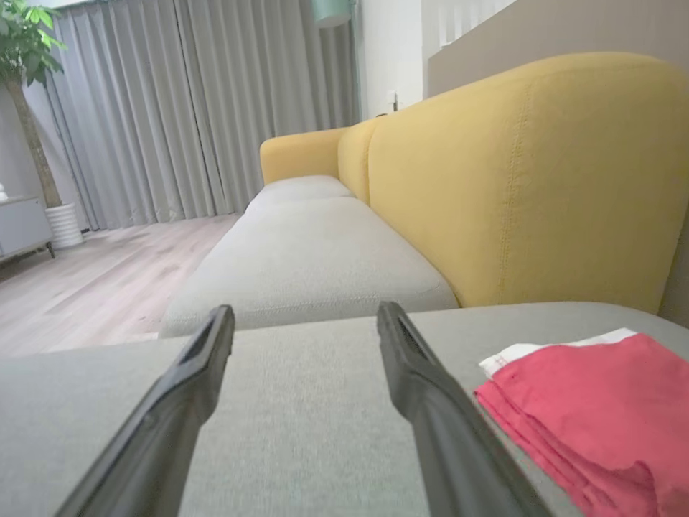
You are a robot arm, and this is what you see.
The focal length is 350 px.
Depth check: is pixel (641,284) in front of the folded garment at (623,408) from the camera's point of view? Return a boolean. Answer: false
Which is farther away in this picture, pixel (21,318) or pixel (164,204)? Answer: pixel (164,204)
Estimate depth: pixel (110,168). Answer in inches. Roughly is fine. Answer: 132 in
distance camera pixel (676,219)
Answer in inches. Roughly is fine. Answer: 23 in
